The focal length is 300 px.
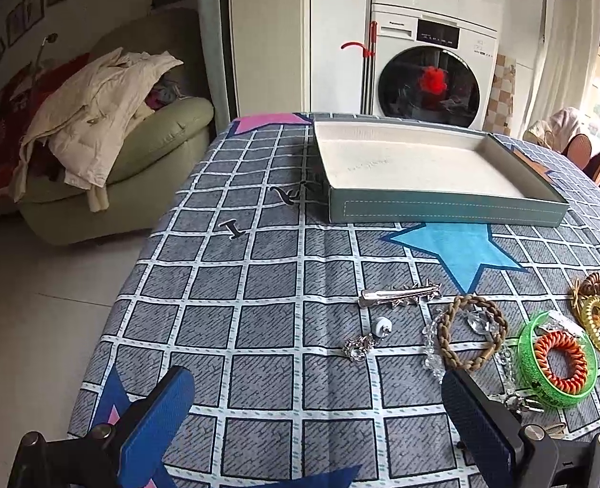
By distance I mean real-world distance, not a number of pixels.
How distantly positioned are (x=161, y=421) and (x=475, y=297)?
0.197m

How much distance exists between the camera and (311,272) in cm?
21.2

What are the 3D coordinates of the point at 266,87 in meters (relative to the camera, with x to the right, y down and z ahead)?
(-0.133, -0.600, 1.011)

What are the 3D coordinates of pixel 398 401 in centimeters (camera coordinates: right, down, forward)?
(5.3, 8.4, 13.7)

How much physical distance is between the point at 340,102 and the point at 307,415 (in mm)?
1420

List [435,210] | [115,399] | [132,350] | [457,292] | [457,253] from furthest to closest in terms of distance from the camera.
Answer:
[435,210]
[457,253]
[457,292]
[132,350]
[115,399]

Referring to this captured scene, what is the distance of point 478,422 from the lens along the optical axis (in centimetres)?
6.5

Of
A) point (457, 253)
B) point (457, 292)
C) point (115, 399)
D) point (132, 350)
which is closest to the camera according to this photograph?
point (115, 399)

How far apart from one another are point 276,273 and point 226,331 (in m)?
0.057

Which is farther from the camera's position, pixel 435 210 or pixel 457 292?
pixel 435 210

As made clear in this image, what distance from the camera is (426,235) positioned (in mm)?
244

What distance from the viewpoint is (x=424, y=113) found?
1.216 metres

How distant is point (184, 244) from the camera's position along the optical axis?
0.251m

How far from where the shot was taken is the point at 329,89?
50.00 inches

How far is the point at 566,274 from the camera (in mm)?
200

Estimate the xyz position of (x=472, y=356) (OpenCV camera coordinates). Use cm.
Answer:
(10.9, 6.7, 15.2)

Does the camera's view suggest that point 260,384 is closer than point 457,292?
Yes

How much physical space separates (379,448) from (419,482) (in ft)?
0.094

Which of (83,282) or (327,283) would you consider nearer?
(327,283)

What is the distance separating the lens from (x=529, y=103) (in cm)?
114.4

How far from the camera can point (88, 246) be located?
1.152 m

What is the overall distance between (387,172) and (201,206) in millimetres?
210

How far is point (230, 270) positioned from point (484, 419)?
196 millimetres
